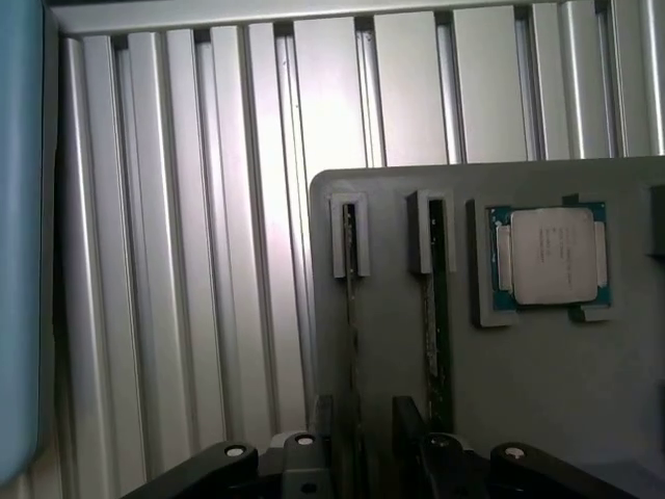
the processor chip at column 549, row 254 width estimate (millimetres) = 40
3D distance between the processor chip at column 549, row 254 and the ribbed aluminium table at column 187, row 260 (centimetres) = 17
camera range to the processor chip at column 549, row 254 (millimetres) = 178
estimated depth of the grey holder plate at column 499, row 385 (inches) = 8
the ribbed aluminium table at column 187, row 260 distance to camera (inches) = 8
